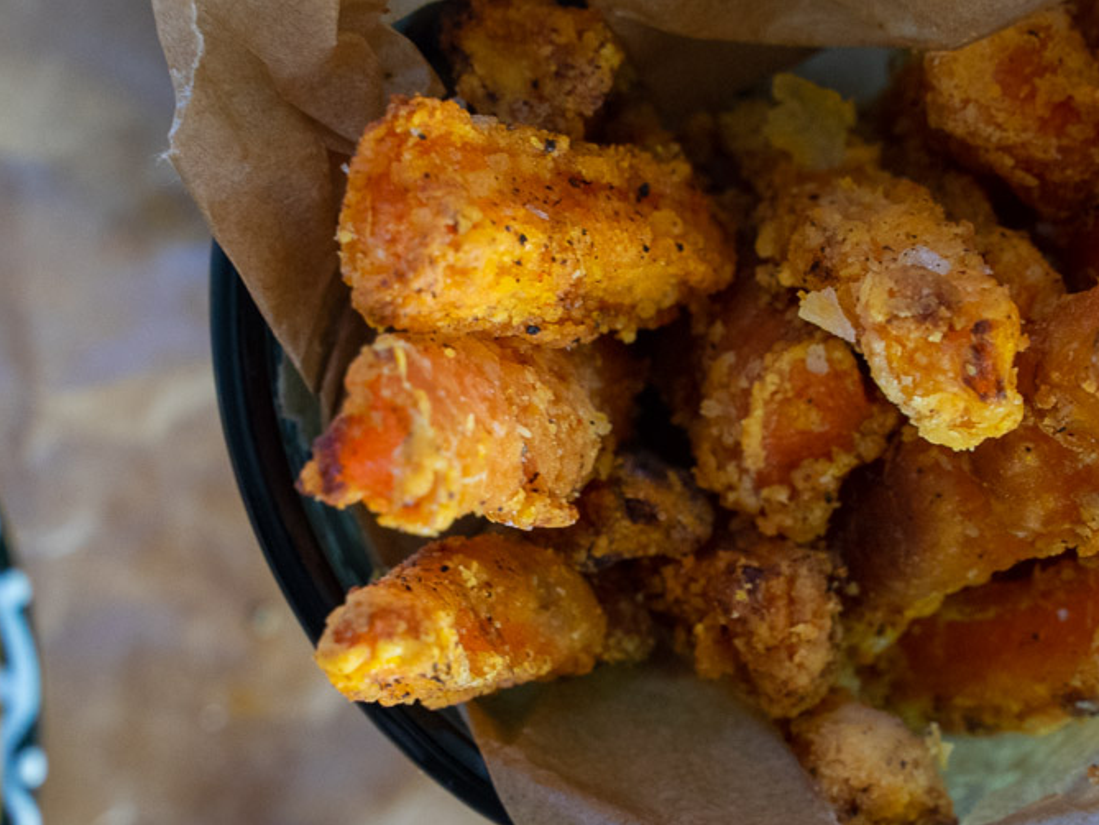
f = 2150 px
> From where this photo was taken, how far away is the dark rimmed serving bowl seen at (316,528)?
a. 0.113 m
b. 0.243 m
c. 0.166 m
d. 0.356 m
b
